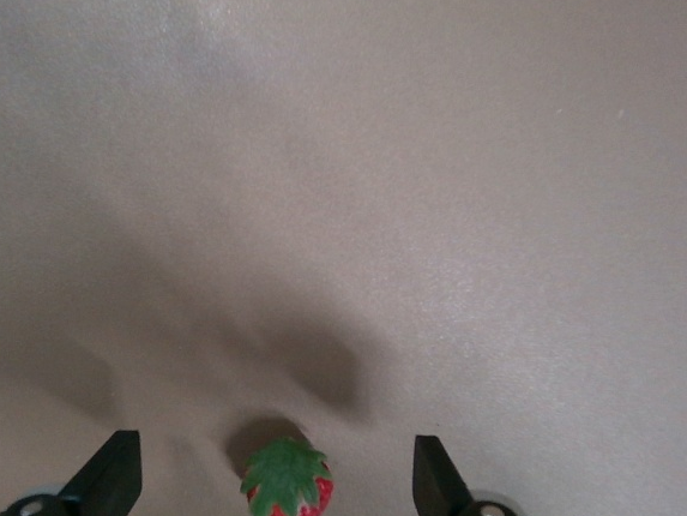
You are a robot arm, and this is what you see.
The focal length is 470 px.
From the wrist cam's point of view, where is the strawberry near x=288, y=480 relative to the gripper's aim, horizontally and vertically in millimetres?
Adjust 4 millimeters right and 3 millimeters down.

